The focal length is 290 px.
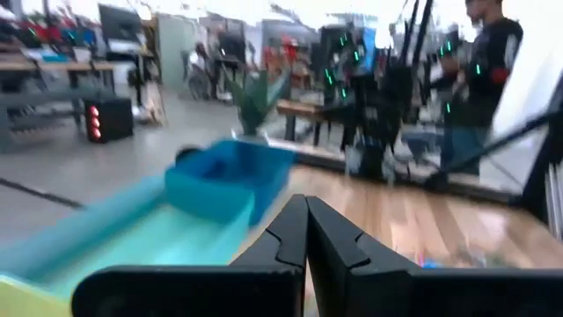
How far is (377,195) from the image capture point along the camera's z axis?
2.187 feet

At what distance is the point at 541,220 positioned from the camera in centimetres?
62.3

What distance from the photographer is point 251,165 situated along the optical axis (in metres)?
0.732

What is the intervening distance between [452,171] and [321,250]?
0.766 m

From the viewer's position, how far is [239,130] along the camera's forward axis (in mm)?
771

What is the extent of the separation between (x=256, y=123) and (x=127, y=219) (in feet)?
1.286

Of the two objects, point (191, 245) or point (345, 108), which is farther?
point (345, 108)

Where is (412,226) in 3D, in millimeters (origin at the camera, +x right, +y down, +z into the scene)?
(247, 126, 546)

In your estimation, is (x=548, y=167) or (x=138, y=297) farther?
(x=548, y=167)

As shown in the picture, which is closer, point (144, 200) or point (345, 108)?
point (144, 200)

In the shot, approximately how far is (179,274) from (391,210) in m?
0.624

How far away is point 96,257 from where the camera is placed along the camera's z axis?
1.237 ft

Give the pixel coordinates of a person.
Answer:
[483,65]

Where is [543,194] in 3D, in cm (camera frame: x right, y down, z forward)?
(59.6, 7.8, 64.8)

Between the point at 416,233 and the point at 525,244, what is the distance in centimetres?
20.2

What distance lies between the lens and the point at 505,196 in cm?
69.7

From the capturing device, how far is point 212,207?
1.576ft

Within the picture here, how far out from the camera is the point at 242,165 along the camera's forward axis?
0.738 metres
